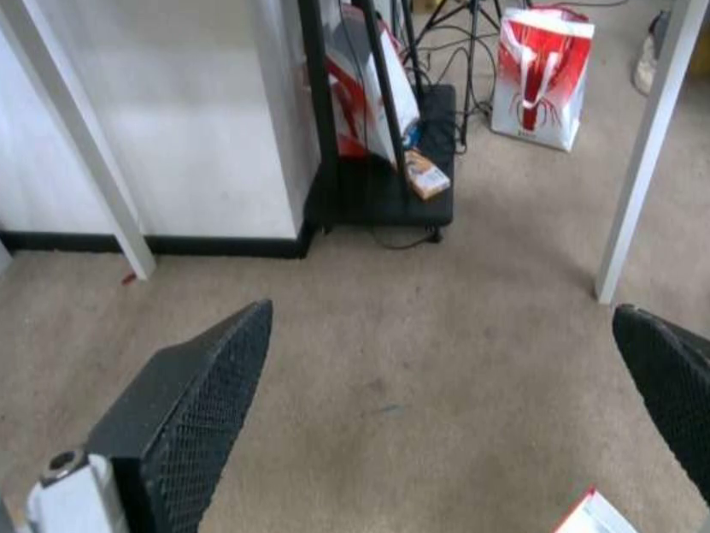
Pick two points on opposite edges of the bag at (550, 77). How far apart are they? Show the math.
True size ≈ 27.9 cm
Opposite edges: (498, 69), (584, 82)
Size in the image = √((584 - 498)² + (82 - 69)²) = 87 px
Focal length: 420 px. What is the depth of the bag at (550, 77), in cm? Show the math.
Distance from the camera = focal length × true size / size in the image = 420 × 27.9 / 87 = 134.7 cm
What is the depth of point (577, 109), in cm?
143.2
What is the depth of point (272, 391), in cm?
89.0
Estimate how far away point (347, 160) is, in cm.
128.1
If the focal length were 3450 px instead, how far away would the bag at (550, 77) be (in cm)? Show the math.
Distance from the camera = focal length × true size / size in the image = 3450 × 27.9 / 87 = 1106.4 cm
